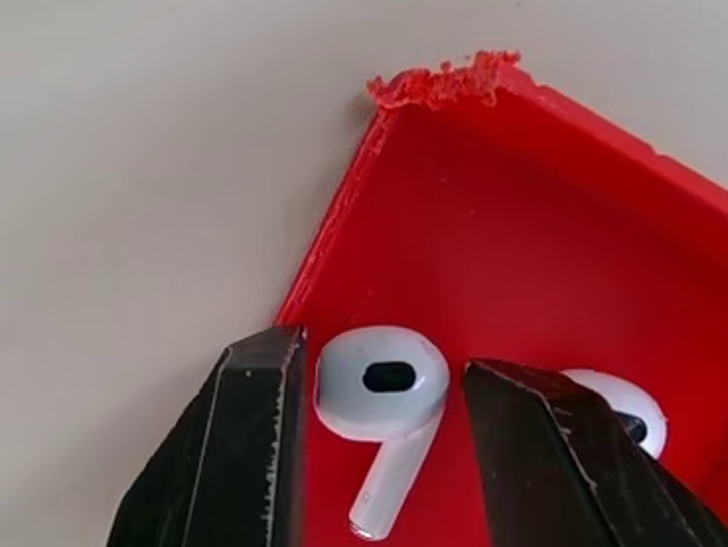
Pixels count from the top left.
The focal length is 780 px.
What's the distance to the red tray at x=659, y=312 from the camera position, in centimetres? About 11.8 centimetres
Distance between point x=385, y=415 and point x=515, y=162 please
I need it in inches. About 1.5 inches
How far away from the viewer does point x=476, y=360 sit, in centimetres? About 11.3 centimetres
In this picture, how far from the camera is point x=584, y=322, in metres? About 0.117 metres
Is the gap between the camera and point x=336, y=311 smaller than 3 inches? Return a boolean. False
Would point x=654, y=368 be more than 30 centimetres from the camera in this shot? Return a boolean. False
